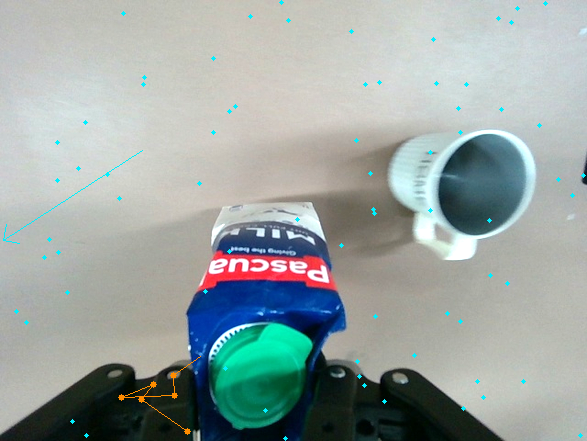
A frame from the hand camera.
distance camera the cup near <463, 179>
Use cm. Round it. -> Approx. 35 cm
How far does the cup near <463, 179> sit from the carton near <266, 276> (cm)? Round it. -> Approx. 29 cm
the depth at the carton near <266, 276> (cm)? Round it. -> Approx. 13 cm
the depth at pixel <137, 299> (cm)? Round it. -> Approx. 37 cm
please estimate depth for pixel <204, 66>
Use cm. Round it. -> Approx. 32 cm
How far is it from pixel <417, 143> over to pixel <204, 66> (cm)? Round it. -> Approx. 21 cm
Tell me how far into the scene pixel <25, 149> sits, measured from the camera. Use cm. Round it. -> Approx. 32 cm
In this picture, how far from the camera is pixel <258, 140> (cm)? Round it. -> Approx. 34 cm
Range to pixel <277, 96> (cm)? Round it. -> Approx. 33 cm
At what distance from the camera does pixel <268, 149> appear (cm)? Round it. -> Approx. 34 cm
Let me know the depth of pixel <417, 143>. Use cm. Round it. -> Approx. 32 cm
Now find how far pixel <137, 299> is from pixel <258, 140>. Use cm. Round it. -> Approx. 21 cm
